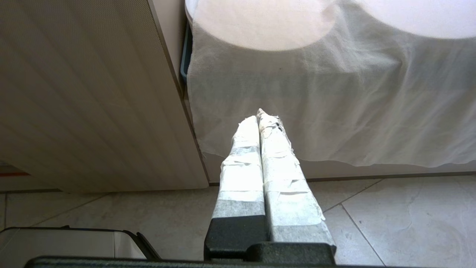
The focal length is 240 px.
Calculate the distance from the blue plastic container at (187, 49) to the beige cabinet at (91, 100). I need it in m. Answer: 0.162
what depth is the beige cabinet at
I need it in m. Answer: 0.353
